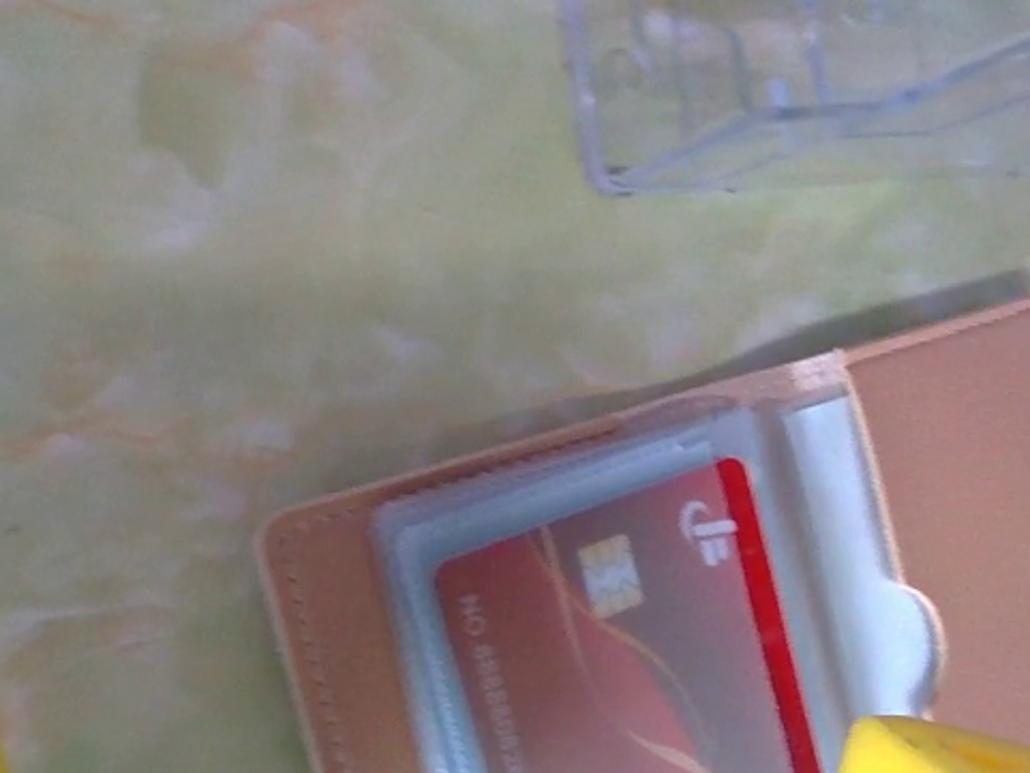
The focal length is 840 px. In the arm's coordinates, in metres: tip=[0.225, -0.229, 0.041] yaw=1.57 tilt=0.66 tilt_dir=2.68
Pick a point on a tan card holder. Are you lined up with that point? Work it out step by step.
Tan card holder: at (973, 403)
Spot straight below the gripper: (365, 666)
Offset right in the picture ≈ 0.119 m
Offset up in the picture ≈ 0.042 m
Picture right, in the arm's axes = (cos(yaw), sin(yaw)) = (cos(1.57), sin(1.57)) = (0.001, 1.000)
Picture up, in the arm's axes = (-sin(yaw), cos(yaw)) = (-1.000, 0.001)
Move = offset right * picture right + offset up * picture up = 0.119 * (0.001, 1.000) + 0.042 * (-1.000, 0.001) = (-0.042, 0.119) m
Target = tip + move = (0.225, -0.229) + (-0.042, 0.119) = (0.183, -0.110) m
Length of the move = sqrt((-0.042)^2 + 0.119^2) = 0.126 m
Lined up (within 0.02 m)? 0.126 >= 0.02, so no
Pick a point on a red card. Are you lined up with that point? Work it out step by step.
Red card: at (619, 645)
Spot straight below the gripper: (365, 666)
Offset right in the picture ≈ 0.038 m
Offset up in the picture ≈ 0.002 m
Picture right, in the arm's axes = (cos(yaw), sin(yaw)) = (cos(1.57), sin(1.57)) = (0.001, 1.000)
Picture up, in the arm's axes = (-sin(yaw), cos(yaw)) = (-1.000, 0.001)
Move = offset right * picture right + offset up * picture up = 0.038 * (0.001, 1.000) + 0.002 * (-1.000, 0.001) = (-0.002, 0.038) m
Target = tip + move = (0.225, -0.229) + (-0.002, 0.038) = (0.223, -0.191) m
Length of the move = sqrt((-0.002)^2 + 0.038^2) = 0.038 m
Lined up (within 0.02 m)? 0.038 >= 0.02, so no
